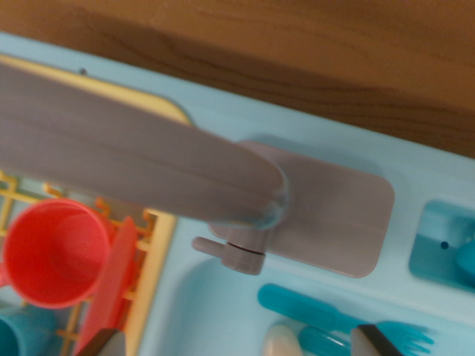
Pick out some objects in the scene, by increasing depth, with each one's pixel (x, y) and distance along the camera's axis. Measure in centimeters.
gray toy faucet: [260, 199], 9.8 cm
yellow dish rack: [153, 244], 22.7 cm
blue cup: [26, 331], 24.3 cm
blue fork: [407, 337], 28.1 cm
red cup: [56, 251], 28.5 cm
blue toy sink: [201, 306], 28.9 cm

